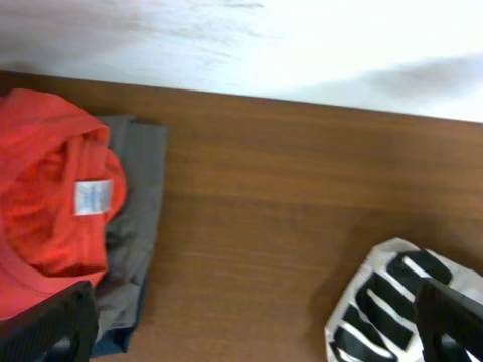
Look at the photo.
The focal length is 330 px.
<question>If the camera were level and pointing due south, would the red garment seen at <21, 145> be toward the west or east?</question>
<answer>east</answer>
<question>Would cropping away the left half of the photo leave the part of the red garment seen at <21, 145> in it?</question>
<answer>no</answer>
